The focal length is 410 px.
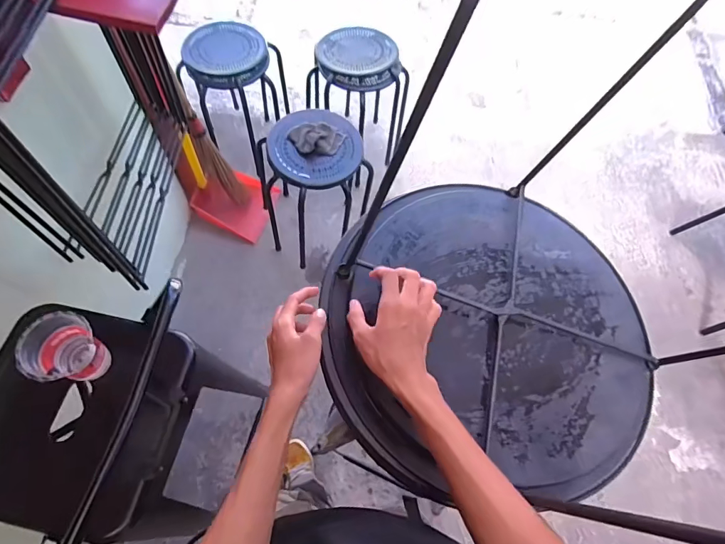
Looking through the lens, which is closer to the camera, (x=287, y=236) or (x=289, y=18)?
(x=287, y=236)

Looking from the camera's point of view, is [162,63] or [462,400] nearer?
[462,400]

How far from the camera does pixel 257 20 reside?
234.1 cm

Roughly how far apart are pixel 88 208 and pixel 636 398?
1016 mm

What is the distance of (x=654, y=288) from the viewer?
5.492 feet

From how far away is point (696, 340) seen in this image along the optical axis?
1.61 meters

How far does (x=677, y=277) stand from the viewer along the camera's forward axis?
1.68m

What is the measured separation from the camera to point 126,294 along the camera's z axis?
109.3 cm

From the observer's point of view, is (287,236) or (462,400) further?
(287,236)

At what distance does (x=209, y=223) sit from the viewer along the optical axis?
5.099 ft

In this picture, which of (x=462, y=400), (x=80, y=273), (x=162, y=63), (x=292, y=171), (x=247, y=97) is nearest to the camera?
(x=462, y=400)

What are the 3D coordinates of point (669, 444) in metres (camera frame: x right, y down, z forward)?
(0.991, 0.562, 1.406)

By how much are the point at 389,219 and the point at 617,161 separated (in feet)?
5.81

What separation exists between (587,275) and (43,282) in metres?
1.03

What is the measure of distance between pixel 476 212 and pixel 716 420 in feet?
4.56

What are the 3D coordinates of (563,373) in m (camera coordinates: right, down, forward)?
(0.264, 0.135, 0.564)

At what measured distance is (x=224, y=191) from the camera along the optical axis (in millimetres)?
1545

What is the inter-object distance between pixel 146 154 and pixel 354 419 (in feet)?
2.57

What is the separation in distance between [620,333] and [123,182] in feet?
3.19

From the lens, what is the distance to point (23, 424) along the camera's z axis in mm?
644

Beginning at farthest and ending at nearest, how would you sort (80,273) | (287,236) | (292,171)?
(287,236) → (292,171) → (80,273)

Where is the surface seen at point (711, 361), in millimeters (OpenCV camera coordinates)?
(1253, 323, 1571)

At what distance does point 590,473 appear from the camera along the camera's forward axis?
51.4cm
